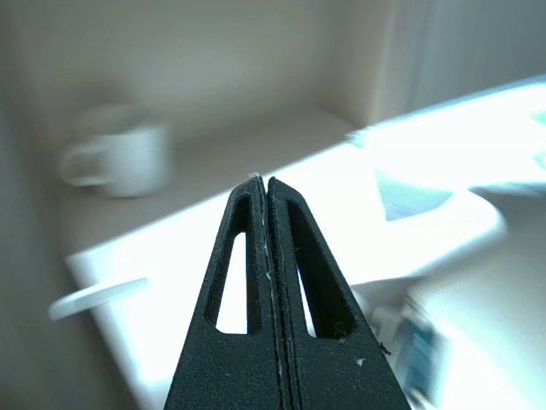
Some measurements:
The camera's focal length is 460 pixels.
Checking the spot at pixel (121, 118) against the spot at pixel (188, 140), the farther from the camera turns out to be the spot at pixel (188, 140).
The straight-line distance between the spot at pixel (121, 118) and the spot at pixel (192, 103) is 16.9 centimeters.
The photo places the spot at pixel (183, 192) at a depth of 56.0 centimeters.
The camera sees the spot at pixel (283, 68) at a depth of 76.6 centimeters.
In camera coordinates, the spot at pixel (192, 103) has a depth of 68.6 centimeters.
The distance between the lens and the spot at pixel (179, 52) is 62.5 centimeters.
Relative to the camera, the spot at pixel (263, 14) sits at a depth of 68.0 centimeters.
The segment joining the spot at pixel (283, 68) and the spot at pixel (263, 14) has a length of 10.7 centimeters.
